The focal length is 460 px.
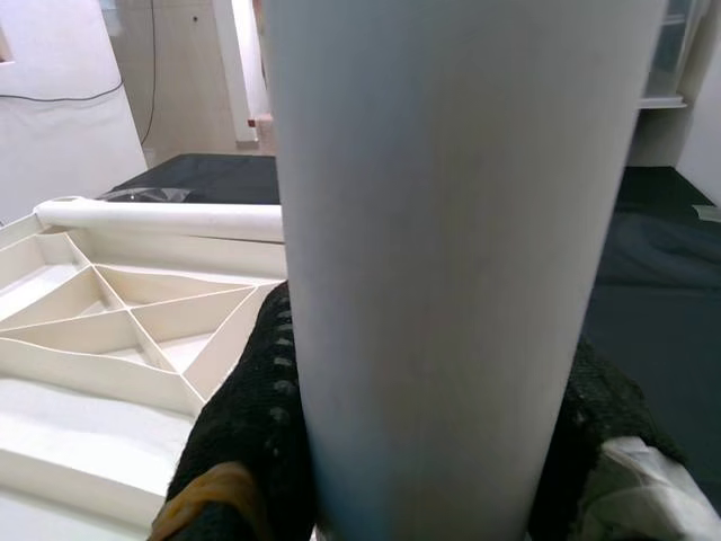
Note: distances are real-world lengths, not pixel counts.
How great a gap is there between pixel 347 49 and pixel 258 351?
43 millimetres

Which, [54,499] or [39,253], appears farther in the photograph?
[39,253]

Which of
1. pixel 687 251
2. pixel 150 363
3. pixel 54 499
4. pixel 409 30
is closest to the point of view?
pixel 409 30

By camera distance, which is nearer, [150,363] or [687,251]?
[150,363]

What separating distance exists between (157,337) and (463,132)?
1.071ft

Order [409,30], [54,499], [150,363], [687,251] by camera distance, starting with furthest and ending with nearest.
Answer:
[687,251] > [150,363] > [54,499] > [409,30]

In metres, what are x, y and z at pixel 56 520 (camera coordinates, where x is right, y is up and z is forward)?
(-0.147, -0.123, 0.223)

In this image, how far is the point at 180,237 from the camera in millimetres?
429

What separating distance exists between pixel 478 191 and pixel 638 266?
0.42 m

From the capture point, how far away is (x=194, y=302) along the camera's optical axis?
33.3 centimetres

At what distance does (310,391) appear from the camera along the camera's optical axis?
57 mm

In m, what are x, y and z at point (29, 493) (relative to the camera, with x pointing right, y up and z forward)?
(-0.167, -0.115, 0.233)

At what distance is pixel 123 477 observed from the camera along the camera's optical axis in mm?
243

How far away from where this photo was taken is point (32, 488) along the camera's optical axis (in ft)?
0.77

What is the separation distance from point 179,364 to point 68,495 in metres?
0.09

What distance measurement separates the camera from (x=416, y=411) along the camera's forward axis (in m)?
0.05

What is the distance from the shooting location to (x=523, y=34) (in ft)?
0.14

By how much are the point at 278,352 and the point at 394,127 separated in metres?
0.04

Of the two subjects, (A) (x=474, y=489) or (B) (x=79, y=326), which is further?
(B) (x=79, y=326)

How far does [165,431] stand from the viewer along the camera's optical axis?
0.863ft

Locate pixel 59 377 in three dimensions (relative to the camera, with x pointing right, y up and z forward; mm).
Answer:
(-194, -72, 296)

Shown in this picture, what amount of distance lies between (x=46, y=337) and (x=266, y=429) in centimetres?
33.1

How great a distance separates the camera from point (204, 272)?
1.384ft
